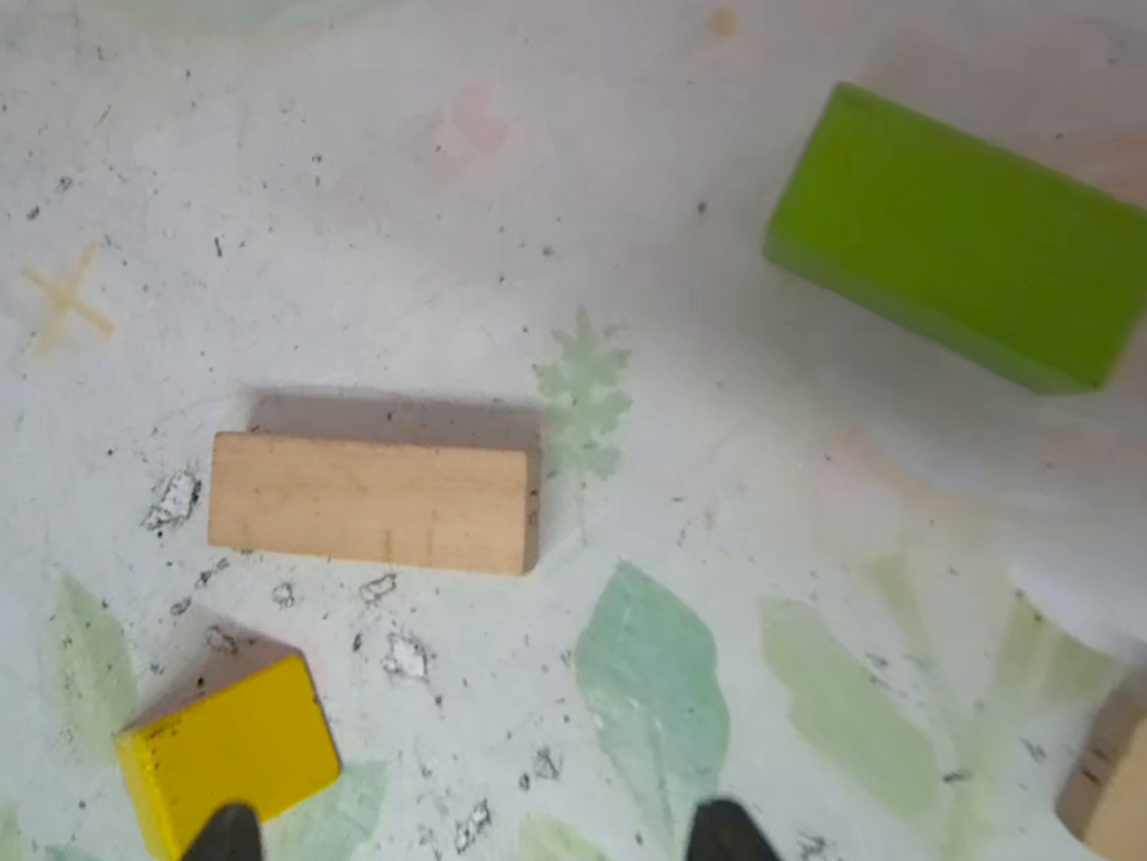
If this photo were printed across a two-page spread, which page would the green brick @ <962, 240> be on, right or left? Answer: right
Turning the image 90 degrees clockwise, in which half would the green brick @ <962, 240> land, bottom or top? Answer: bottom
